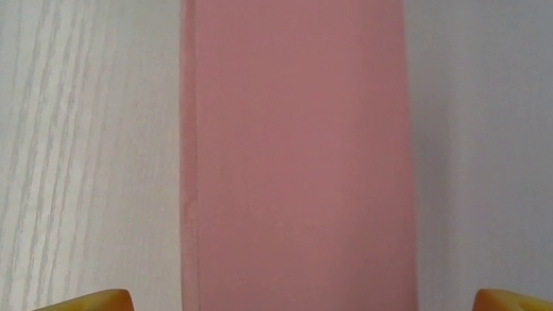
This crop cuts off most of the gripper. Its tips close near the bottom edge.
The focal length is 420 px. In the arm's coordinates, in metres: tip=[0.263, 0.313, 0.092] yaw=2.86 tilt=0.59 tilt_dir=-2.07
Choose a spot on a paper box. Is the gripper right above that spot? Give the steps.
Paper box: at (295, 172)
Spot straight below the gripper: (307, 306)
Error right in the picture ~ -0.004 m
Error up in the picture ~ 0.029 m
Picture right, in the arm's axes = (cos(yaw), sin(yaw)) = (cos(2.86), sin(2.86)) = (-0.961, 0.278)
Picture up, in the arm's axes = (-sin(yaw), cos(yaw)) = (-0.278, -0.961)
Move = error right * picture right + error up * picture up = -0.004 * (-0.961, 0.278) + 0.029 * (-0.278, -0.961) = (-0.004, -0.029) m
Target = tip + move = (0.263, 0.313) + (-0.004, -0.029) = (0.259, 0.284) m
Distance to move = sqrt((-0.004)**2 + (-0.029)**2) = 0.029 m
Lined up (within 0.02 m)? 0.029 >= 0.02, so no
